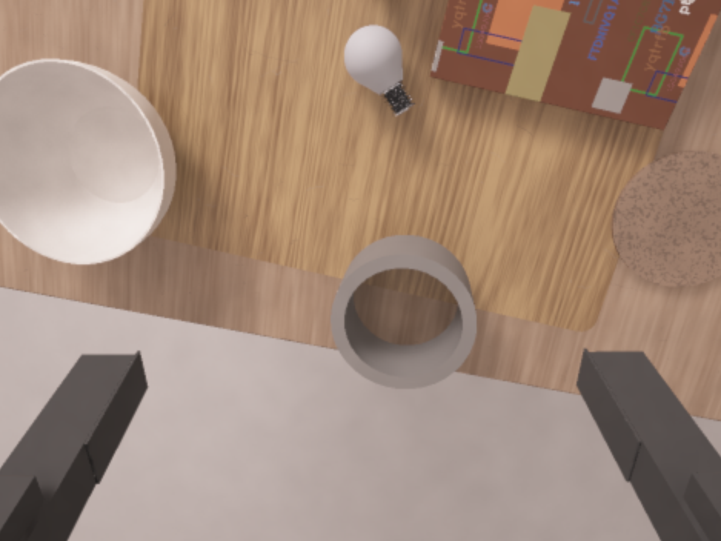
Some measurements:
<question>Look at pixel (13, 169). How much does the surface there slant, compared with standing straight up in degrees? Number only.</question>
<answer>22</answer>
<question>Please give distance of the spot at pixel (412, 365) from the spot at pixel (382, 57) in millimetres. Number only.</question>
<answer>201</answer>
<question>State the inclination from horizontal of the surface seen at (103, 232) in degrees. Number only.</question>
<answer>56</answer>
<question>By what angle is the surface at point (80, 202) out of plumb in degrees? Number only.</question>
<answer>48</answer>
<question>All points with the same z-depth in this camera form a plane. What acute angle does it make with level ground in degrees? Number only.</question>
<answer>19</answer>
